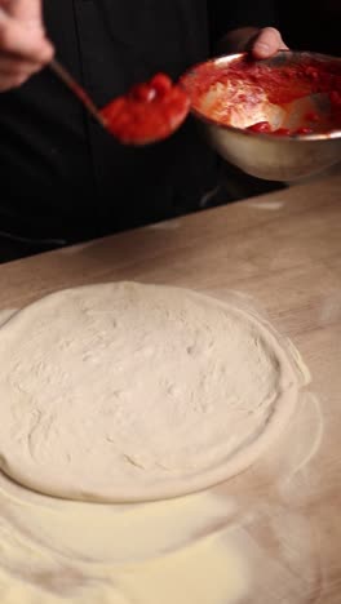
[INFO] the metal ladle located at column 107, row 121 observed depth: 3.9ft
